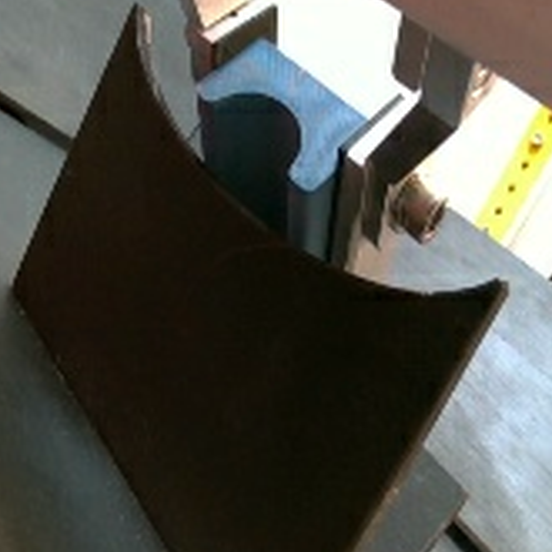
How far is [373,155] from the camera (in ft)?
0.358

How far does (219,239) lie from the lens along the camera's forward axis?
12.3 cm

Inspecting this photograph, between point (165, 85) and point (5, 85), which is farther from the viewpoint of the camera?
point (165, 85)

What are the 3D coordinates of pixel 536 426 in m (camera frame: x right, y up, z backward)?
(0.166, -0.072, -0.333)

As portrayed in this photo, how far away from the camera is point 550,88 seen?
0.065m

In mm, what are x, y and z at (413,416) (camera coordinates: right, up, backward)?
(25, -19, -95)

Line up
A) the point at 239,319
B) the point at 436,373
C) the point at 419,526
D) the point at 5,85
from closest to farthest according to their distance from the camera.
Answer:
the point at 436,373 < the point at 239,319 < the point at 419,526 < the point at 5,85

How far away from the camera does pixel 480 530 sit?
0.942 feet

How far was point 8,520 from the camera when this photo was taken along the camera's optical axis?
0.294ft

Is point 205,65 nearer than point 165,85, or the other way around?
point 205,65

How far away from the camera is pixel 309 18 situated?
0.637 m

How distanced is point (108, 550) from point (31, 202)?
17.2cm

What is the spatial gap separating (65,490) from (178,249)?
4.9 centimetres

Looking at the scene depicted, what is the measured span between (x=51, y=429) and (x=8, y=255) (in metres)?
0.078

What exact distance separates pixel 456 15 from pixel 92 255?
0.351 ft

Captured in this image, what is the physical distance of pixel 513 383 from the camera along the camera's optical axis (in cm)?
35.3

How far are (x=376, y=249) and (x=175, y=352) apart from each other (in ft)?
0.163

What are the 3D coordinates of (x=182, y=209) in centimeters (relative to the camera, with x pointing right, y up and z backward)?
(-2.3, 1.2, -13.1)

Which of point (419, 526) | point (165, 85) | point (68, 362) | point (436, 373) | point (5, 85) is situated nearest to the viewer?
point (436, 373)

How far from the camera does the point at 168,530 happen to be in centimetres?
11.5

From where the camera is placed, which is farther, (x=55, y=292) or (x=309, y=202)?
(x=55, y=292)

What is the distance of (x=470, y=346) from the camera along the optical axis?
0.093m
